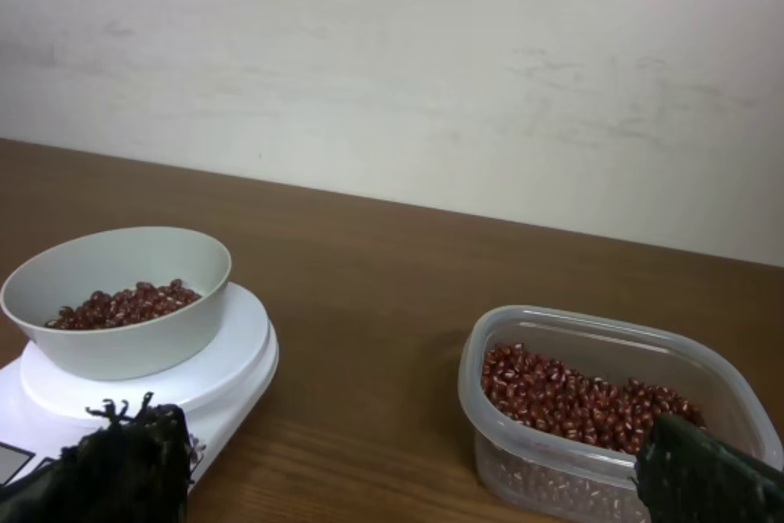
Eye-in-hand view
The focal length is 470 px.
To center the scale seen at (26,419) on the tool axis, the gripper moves 221 mm to the left and 117 mm down.
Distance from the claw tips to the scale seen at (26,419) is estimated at 281 mm.
